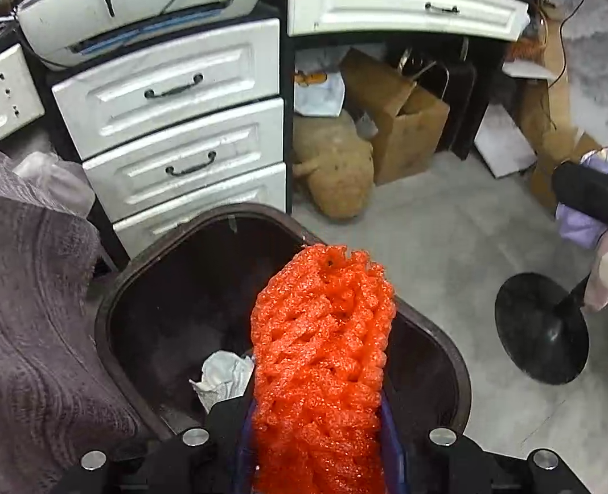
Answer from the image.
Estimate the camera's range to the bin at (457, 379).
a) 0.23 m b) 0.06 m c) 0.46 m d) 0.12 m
a

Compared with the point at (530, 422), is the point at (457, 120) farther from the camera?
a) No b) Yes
b

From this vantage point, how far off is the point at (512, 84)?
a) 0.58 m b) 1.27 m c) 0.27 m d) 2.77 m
b

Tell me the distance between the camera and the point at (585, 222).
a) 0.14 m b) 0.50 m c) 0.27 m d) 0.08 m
b

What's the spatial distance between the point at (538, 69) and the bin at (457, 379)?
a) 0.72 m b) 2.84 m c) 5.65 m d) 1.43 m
d

